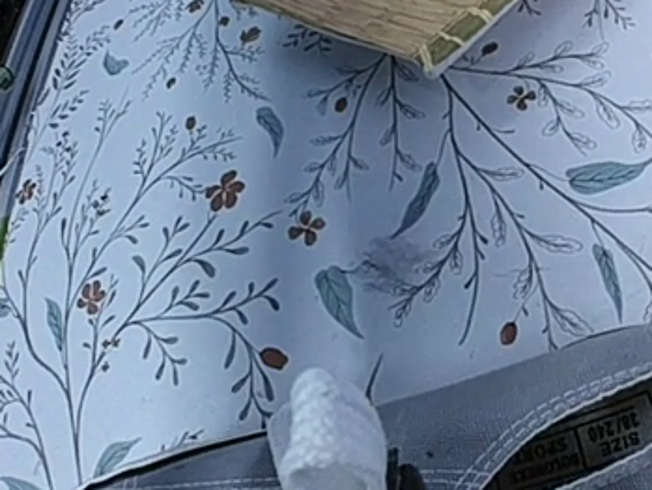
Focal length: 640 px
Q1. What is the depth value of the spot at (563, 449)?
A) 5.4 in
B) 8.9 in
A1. A) 5.4 in

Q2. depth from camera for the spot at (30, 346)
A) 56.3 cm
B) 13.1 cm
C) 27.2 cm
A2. C) 27.2 cm

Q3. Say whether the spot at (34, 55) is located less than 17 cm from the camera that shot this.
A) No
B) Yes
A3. A) No

